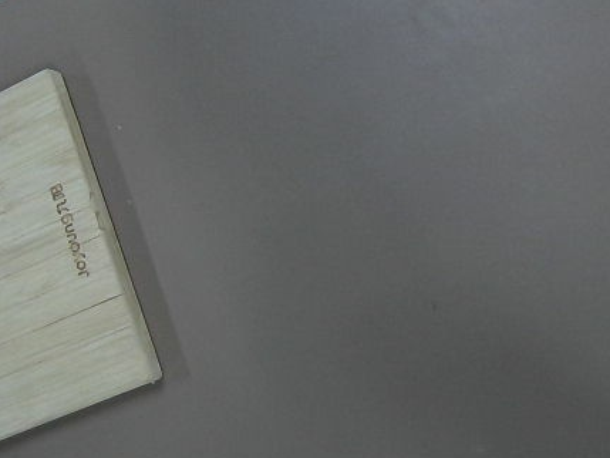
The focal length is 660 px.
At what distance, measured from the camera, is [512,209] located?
1.343 ft

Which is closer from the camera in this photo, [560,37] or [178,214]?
[560,37]

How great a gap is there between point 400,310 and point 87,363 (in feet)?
0.734

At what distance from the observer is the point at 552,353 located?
0.402 m

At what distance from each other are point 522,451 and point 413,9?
0.965 ft

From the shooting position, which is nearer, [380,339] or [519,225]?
[519,225]

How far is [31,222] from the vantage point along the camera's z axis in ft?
1.625

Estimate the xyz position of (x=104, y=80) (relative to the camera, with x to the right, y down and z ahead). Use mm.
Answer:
(-148, -110, 497)

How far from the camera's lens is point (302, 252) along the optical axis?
0.452 metres

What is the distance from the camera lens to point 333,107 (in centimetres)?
44.5

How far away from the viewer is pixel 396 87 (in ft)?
1.418

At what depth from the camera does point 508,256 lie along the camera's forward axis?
0.410m

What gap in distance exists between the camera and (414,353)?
0.429 metres

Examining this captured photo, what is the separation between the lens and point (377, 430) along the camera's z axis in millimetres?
436

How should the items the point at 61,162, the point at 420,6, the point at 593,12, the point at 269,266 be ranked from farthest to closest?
the point at 61,162 > the point at 269,266 > the point at 420,6 > the point at 593,12

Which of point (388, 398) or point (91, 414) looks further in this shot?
point (91, 414)

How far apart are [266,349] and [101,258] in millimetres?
133

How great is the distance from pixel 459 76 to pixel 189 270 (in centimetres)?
23.0

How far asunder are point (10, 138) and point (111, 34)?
0.348 feet

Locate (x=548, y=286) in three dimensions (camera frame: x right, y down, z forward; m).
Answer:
(0.152, 0.036, 0.403)

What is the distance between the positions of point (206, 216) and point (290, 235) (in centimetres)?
6.3

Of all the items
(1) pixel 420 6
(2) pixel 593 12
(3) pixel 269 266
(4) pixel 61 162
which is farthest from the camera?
(4) pixel 61 162

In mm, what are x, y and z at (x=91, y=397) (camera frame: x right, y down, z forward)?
(-148, 117, 481)
